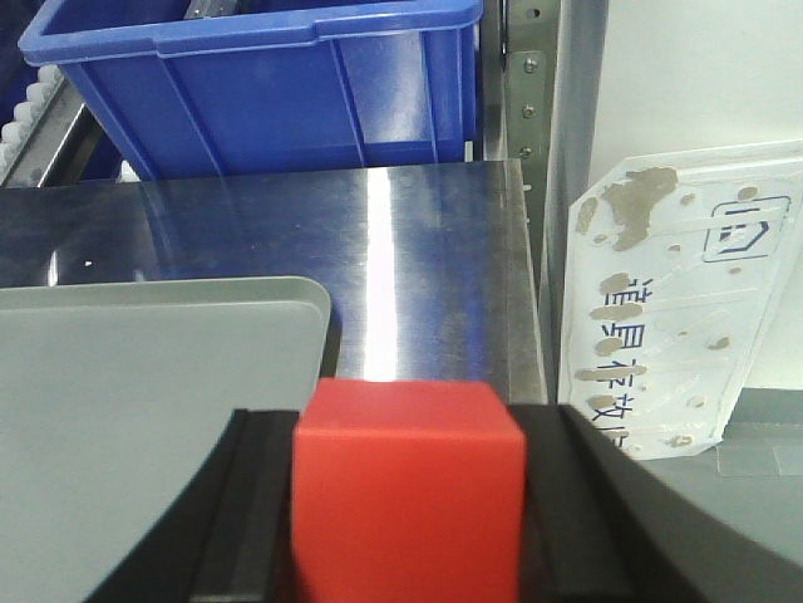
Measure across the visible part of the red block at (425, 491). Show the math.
Physical size ~ 3.2 cm
Opposite edges: (292, 491), (525, 491)
Apparent size = 525 - 292 = 233 px
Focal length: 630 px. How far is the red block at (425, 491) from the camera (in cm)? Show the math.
Distance from the camera = focal length * physical size / apparent size = 630 * 3.2 / 233 = 8.7 cm
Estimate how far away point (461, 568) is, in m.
0.087
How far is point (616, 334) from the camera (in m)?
0.918
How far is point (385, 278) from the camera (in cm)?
43.1
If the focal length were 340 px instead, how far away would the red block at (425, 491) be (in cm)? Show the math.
Distance from the camera = focal length * physical size / apparent size = 340 * 3.2 / 233 = 4.7 cm
